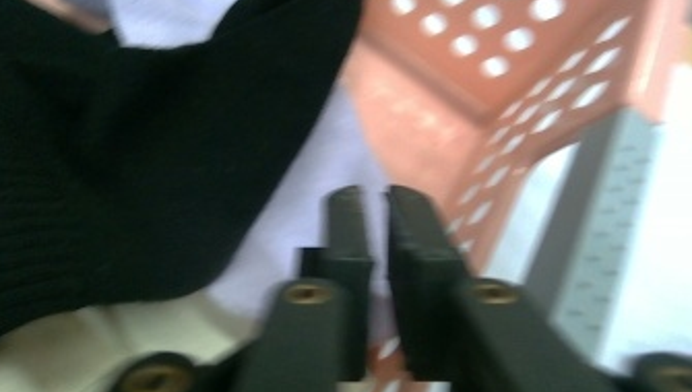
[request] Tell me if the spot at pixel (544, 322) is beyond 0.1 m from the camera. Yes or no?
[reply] no
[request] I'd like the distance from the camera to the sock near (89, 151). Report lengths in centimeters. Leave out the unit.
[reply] 11.8
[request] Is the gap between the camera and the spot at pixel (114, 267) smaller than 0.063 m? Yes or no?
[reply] no
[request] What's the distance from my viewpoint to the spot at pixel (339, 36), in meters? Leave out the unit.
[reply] 0.165
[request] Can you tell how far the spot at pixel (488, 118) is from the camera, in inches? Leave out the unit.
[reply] 7.5
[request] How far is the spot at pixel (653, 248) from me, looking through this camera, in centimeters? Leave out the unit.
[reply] 19.6
